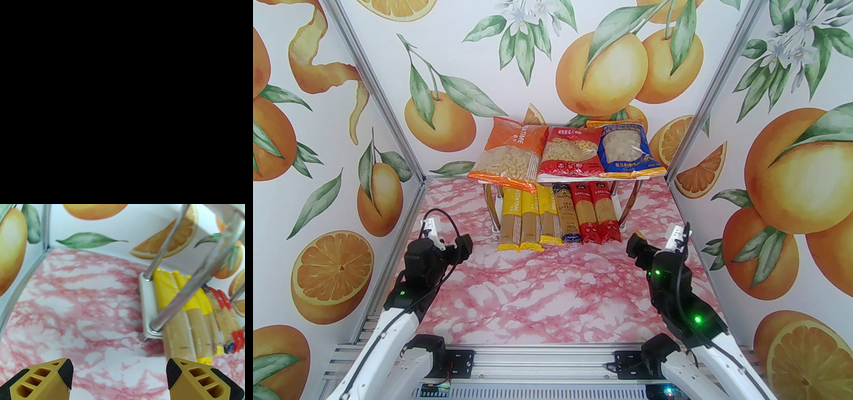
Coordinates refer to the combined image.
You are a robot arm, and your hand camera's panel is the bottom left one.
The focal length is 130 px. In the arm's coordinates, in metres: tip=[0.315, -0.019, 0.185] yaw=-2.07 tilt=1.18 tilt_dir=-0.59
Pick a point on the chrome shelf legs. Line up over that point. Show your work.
Chrome shelf legs: pixel (172, 307)
Where the gripper would land: (92, 380)
Gap right in the image: about 0.103 m
Gap up in the image: about 0.091 m
Image right, in the arm's axes = (cos(yaw), sin(yaw)) = (cos(-2.07), sin(-2.07)) = (-0.479, -0.878)
Image up, in the arm's axes = (-sin(yaw), cos(yaw)) = (0.878, -0.479)
Move = gap right * image right + gap up * image up = 0.103 * (-0.479, -0.878) + 0.091 * (0.878, -0.479) = (0.031, -0.134) m
New position = tip + move = (0.315, -0.019) + (0.031, -0.134) = (0.346, -0.153) m
Distance to move = sqrt(0.031^2 + (-0.134)^2) = 0.138 m
Lined up already (within 0.02 m)? 0.138 >= 0.02, so no
